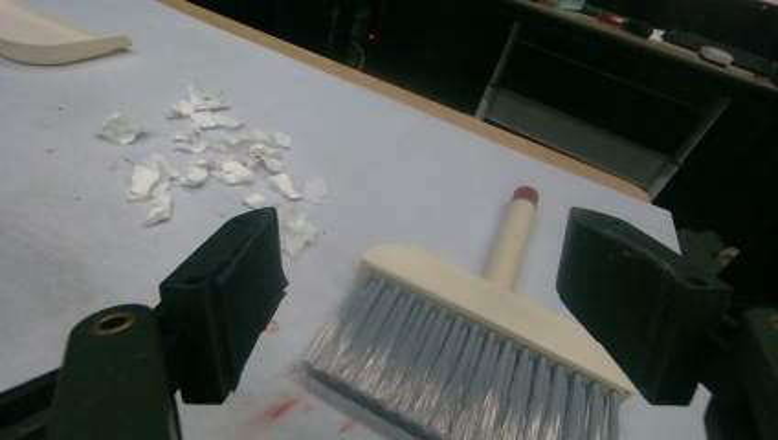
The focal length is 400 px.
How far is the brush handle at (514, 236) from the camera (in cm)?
30.3
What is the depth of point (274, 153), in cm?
33.4
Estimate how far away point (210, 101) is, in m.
0.374
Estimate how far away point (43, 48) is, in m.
0.343
